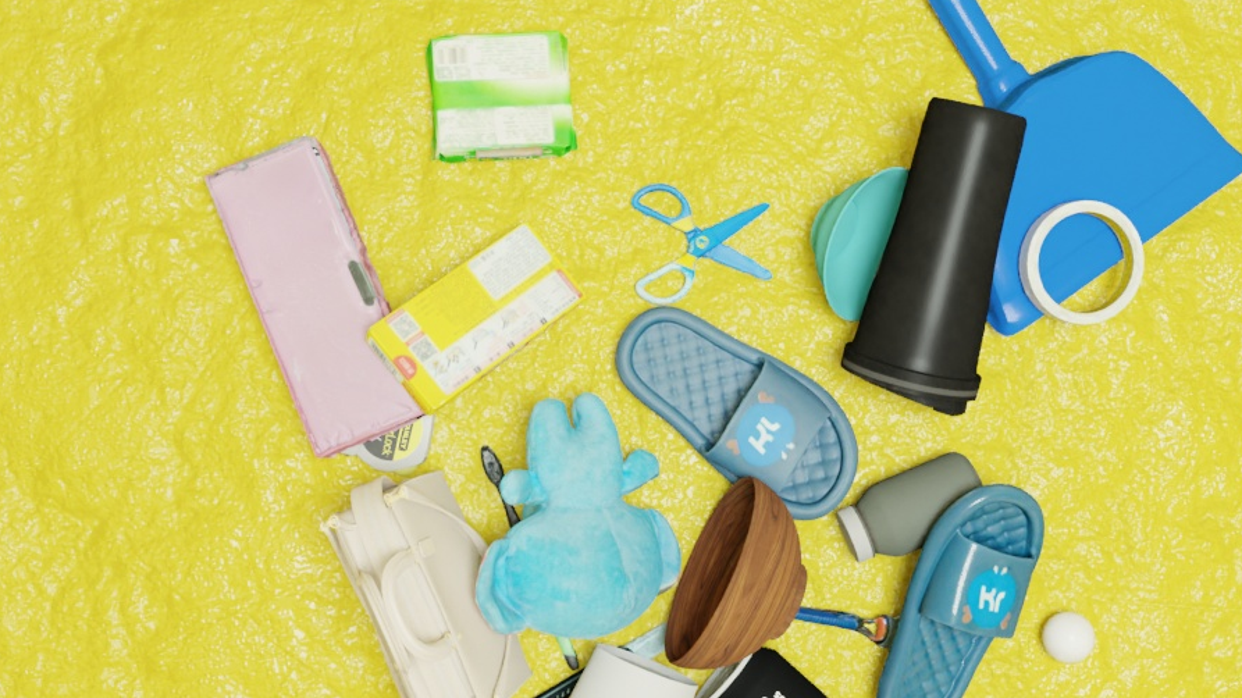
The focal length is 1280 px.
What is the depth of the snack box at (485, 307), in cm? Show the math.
Opposite edges: (395, 374), (552, 256)
Real size ~ 14.6 cm
Size in pixels = sqrt((552 - 395)**2 + (374 - 256)**2) = 196 px
Distance = focal length * real size / size in pixels = 1280 * 14.6 / 196 = 95.3 cm
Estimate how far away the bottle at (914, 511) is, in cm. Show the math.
Opposite edges: (846, 540), (978, 475)
Real size ~ 11.3 cm
Size in pixels = sqrt((978 - 846)**2 + (540 - 475)**2) = 147 px
Distance = focal length * real size / size in pixels = 1280 * 11.3 / 147 = 98.4 cm
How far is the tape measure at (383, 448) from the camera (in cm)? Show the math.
Opposite edges: (344, 454), (432, 415)
Real size ~ 7.4 cm
Size in pixels = sqrt((432 - 344)**2 + (454 - 415)**2) = 96 px
Distance = focal length * real size / size in pixels = 1280 * 7.4 / 96 = 98.7 cm
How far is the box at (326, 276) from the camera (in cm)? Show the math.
Opposite edges: (259, 154), (373, 438)
Real size ~ 22.8 cm
Size in pixels = sqrt((373 - 259)**2 + (438 - 154)**2) = 306 px
Distance = focal length * real size / size in pixels = 1280 * 22.8 / 306 = 95.4 cm
